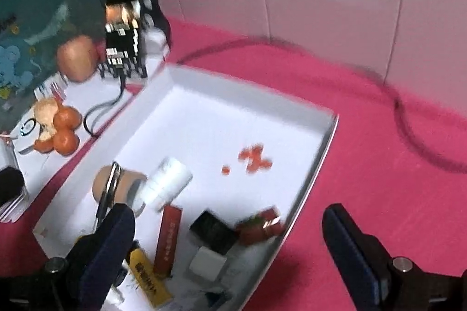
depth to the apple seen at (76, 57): 45.1 centimeters
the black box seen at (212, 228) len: 4.6 centimeters
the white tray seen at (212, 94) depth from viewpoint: 39.4 centimeters
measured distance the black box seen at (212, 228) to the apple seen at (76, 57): 39.0 centimeters
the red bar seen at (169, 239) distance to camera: 27.3 centimeters
